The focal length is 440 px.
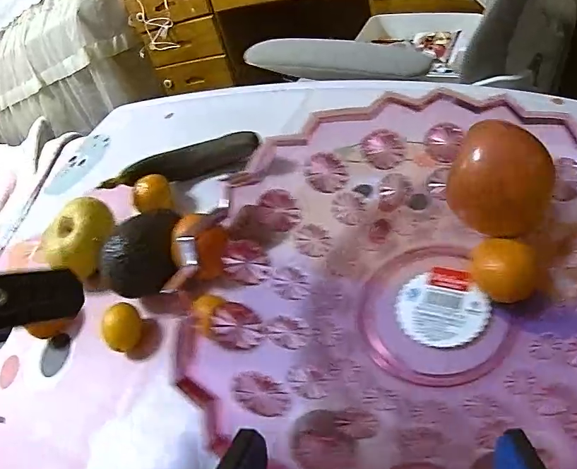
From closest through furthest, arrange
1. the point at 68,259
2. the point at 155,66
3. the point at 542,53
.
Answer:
the point at 68,259 < the point at 542,53 < the point at 155,66

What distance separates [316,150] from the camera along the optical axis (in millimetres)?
290

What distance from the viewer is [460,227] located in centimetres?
27.6

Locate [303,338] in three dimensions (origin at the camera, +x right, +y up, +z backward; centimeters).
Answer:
(0.8, -5.8, -23.6)

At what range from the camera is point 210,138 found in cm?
46.1

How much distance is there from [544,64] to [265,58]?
40.2 centimetres

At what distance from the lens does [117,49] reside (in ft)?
4.732

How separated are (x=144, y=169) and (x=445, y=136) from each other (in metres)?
0.260

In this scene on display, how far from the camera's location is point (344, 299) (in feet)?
0.869

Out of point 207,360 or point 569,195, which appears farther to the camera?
point 569,195

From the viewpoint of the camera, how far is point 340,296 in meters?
0.265

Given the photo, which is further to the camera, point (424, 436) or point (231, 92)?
point (231, 92)

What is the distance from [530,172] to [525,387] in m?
0.116

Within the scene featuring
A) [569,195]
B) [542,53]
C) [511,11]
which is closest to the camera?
[569,195]

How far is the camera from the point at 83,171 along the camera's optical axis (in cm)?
52.2

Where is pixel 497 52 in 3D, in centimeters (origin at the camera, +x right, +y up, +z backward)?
(25.0, 24.9, -47.8)

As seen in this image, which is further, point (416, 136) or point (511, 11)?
point (511, 11)

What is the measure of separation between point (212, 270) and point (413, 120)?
168mm

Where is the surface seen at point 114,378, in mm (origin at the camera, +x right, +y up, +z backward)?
(-132, -97, -288)

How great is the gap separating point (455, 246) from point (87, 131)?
5.916ft

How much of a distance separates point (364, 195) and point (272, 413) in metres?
0.164

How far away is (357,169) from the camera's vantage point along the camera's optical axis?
292mm

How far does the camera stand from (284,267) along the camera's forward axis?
0.263 metres
